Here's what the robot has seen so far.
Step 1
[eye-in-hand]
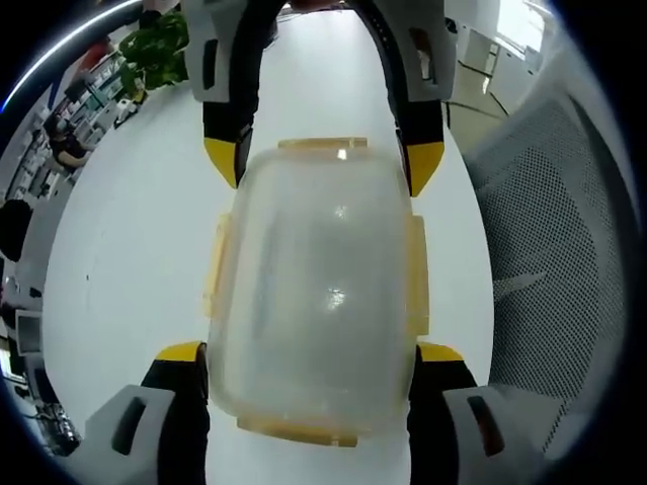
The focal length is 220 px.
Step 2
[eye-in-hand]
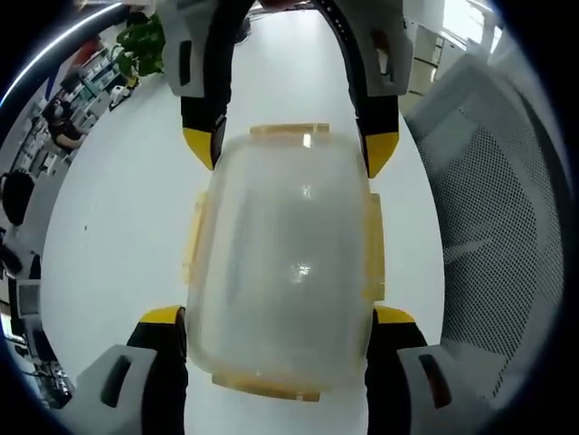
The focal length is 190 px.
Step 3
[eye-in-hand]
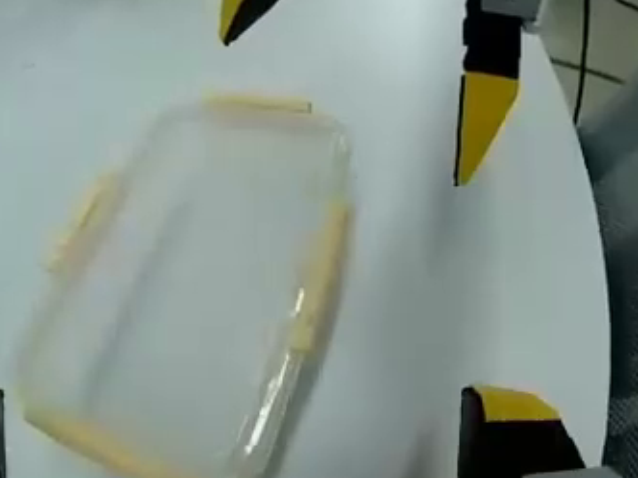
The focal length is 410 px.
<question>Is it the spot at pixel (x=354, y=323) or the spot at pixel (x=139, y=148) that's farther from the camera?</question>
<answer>spot at pixel (x=139, y=148)</answer>
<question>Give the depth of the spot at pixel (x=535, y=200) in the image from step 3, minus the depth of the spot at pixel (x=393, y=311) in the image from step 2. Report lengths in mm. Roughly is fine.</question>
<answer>166</answer>
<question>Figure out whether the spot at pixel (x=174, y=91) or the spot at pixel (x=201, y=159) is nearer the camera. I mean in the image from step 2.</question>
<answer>spot at pixel (x=174, y=91)</answer>
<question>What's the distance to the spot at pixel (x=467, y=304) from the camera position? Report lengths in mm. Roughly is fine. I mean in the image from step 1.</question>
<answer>154</answer>
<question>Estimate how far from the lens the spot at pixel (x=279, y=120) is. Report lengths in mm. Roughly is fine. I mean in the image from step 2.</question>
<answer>240</answer>
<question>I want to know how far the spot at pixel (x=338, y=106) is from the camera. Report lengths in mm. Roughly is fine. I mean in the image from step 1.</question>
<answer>259</answer>
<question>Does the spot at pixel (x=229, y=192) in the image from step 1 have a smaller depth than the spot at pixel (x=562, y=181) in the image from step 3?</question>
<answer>yes</answer>
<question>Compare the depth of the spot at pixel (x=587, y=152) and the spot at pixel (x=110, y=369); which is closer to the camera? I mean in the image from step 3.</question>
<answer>spot at pixel (x=110, y=369)</answer>
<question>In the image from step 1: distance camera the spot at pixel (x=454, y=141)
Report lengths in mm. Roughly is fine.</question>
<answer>222</answer>
